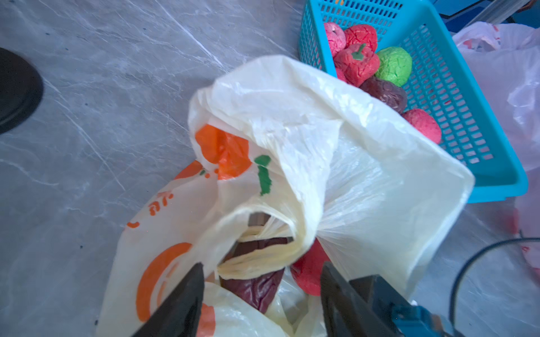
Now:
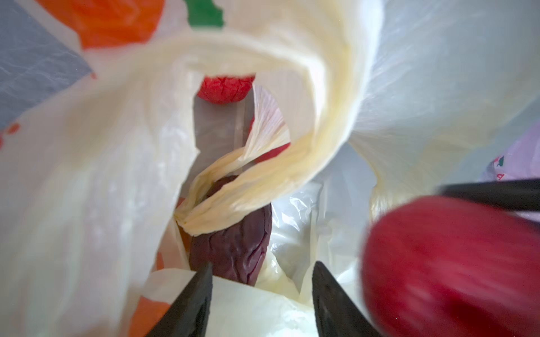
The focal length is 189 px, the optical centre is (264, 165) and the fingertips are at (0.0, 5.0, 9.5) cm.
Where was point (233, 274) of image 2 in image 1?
[249, 296]
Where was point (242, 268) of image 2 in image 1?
[257, 292]
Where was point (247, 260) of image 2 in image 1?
[260, 288]
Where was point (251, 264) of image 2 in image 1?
[263, 291]
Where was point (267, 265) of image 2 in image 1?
[275, 302]
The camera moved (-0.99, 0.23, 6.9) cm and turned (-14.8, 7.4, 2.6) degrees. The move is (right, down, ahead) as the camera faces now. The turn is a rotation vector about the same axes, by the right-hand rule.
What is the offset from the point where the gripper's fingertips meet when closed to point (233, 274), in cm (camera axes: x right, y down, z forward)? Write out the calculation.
Match in image 1: (249, 296)
Lens distortion: small, but non-square pixels can throw off triangulation
Depth by eye ~ 12.8 cm
Right of the camera ~ -2.1 cm
Down from the camera ~ 6.9 cm
From the fingertips = (right, down, depth) - fingertips = (-2.1, 6.9, 12.8) - (0.0, 5.0, 9.5) = (-2.1, 1.9, 3.3) cm
Would closing now pinch that exact spot? no
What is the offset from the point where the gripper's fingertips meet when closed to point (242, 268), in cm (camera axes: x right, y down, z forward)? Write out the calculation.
Match in image 1: (257, 292)
Lens distortion: small, but non-square pixels can throw off triangulation
Depth by eye ~ 12.8 cm
Right of the camera ~ -1.5 cm
Down from the camera ~ 6.5 cm
From the fingertips = (right, down, depth) - fingertips = (-1.5, 6.5, 12.8) - (0.0, 5.0, 9.5) = (-1.5, 1.5, 3.3) cm
Would closing now pinch that exact spot? no
